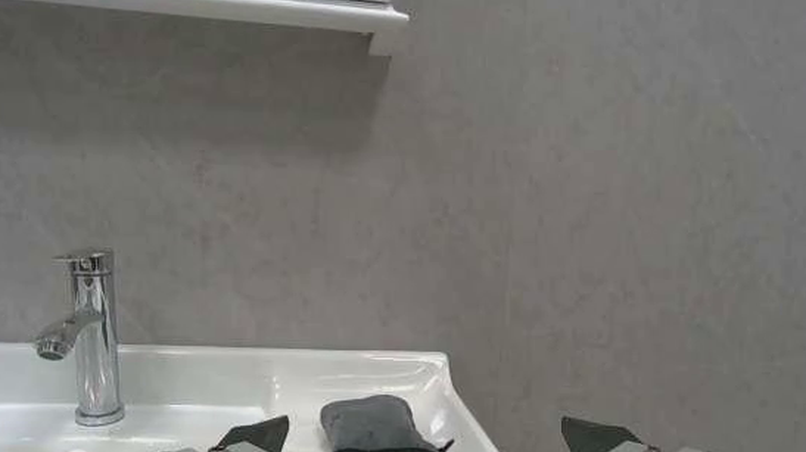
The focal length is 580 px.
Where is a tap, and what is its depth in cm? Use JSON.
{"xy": [86, 332], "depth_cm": 60.2}
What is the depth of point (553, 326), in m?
0.770
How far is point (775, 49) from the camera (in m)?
0.753
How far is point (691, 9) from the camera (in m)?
0.730
